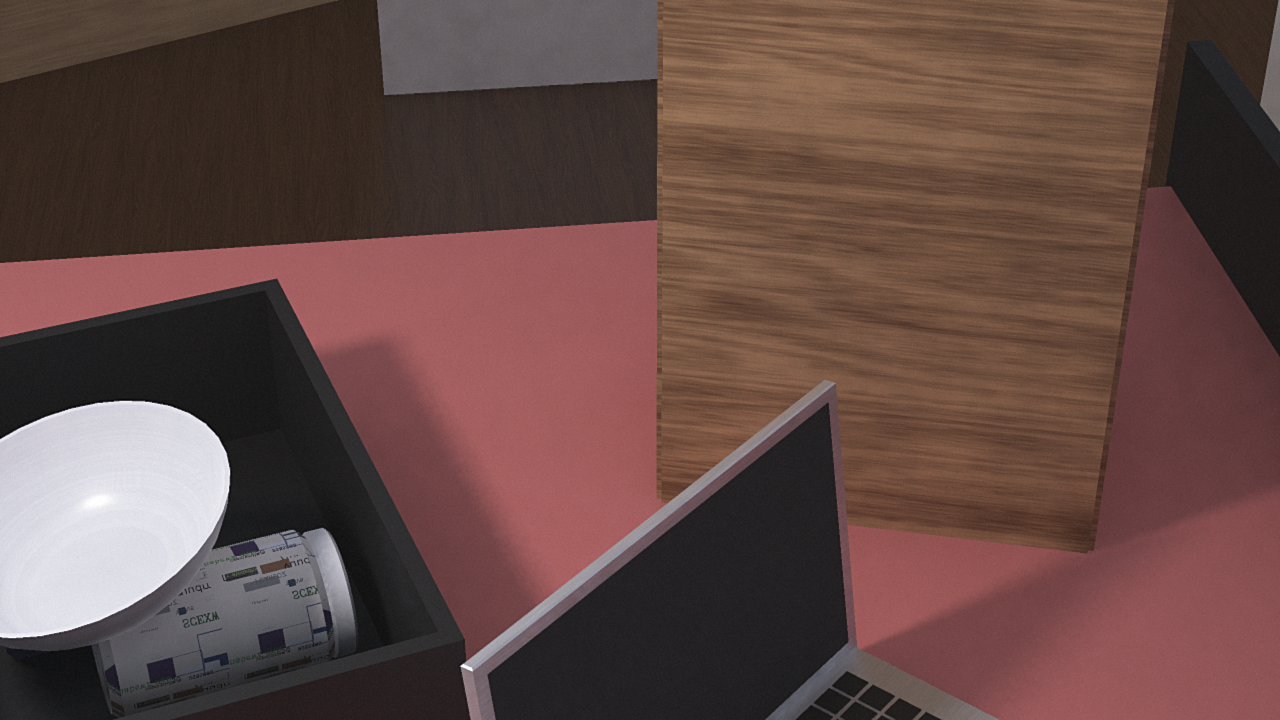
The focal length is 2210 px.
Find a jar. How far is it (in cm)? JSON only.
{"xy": [236, 624], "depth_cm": 129.9}
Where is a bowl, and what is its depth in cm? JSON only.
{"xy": [103, 520], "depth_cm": 133.2}
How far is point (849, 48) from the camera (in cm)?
128.9
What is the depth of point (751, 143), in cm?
133.7
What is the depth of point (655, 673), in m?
1.202
